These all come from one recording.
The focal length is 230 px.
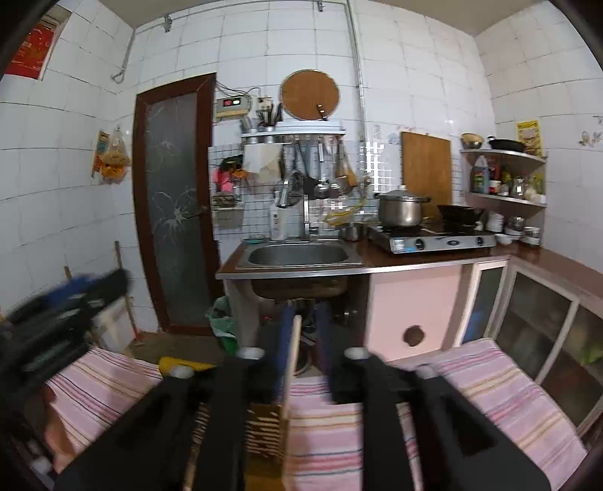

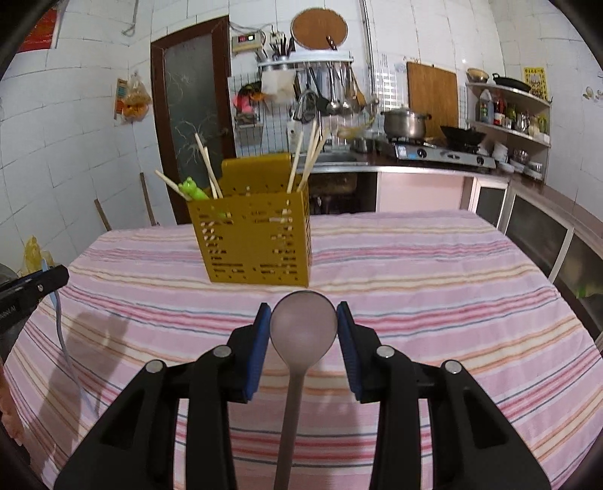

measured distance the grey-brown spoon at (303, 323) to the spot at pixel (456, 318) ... 220 mm
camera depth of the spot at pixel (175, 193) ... 1657 mm
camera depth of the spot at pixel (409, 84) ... 1186 mm
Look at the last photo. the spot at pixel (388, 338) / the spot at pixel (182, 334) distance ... 241 mm
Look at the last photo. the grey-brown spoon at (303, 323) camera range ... 113 mm
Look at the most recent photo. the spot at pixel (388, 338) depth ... 222 mm
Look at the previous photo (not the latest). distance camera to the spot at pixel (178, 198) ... 1362 mm
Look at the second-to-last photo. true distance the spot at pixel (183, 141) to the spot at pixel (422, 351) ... 1988 mm
